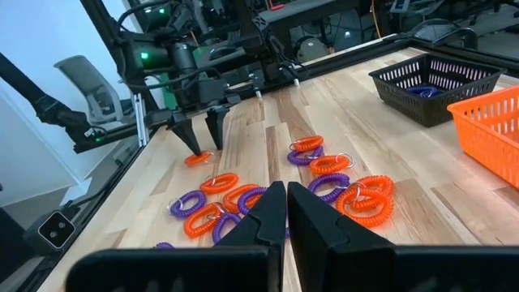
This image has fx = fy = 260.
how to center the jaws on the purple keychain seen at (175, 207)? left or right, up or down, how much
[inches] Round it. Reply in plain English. Move the gripper 5 in left and 6 in down.
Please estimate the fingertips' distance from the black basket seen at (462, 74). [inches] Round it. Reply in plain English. Distance is 17 in.
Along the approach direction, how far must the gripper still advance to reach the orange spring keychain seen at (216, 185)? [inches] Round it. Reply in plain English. Approx. 10 in.
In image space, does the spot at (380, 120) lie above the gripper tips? Yes.
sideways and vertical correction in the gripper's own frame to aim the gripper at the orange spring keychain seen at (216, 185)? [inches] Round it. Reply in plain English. The alignment correction needed for the orange spring keychain seen at (216, 185) in the gripper's own frame is 3 in left and 6 in down.
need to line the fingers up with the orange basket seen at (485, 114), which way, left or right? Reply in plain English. Right for the orange basket seen at (485, 114).
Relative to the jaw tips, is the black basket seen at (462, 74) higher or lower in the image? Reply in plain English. The black basket seen at (462, 74) is higher in the image.
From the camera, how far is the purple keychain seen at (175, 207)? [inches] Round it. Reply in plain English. Approximately 15 in.
